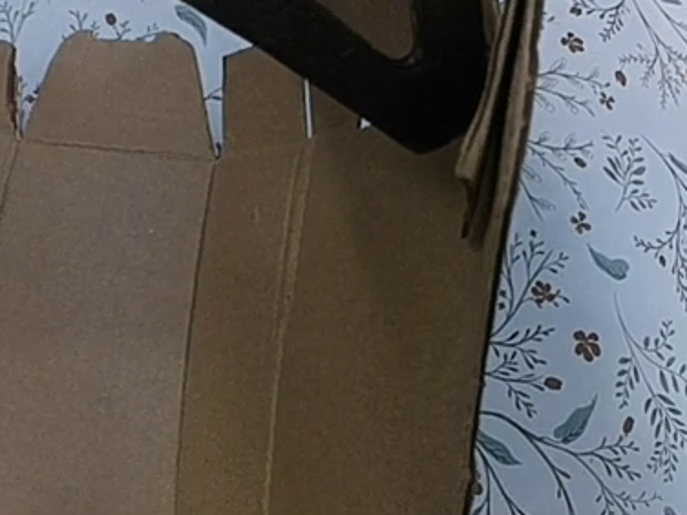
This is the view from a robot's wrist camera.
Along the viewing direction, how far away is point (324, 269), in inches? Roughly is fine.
Depth: 7 inches.
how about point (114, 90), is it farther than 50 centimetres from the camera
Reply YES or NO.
NO.
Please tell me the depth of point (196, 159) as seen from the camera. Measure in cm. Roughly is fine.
About 26 centimetres.
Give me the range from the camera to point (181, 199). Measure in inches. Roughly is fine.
Roughly 10 inches from the viewpoint.
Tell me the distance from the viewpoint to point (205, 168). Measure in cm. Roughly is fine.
Depth: 26 centimetres.
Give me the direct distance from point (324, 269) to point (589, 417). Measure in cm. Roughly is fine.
Estimated: 18 centimetres.
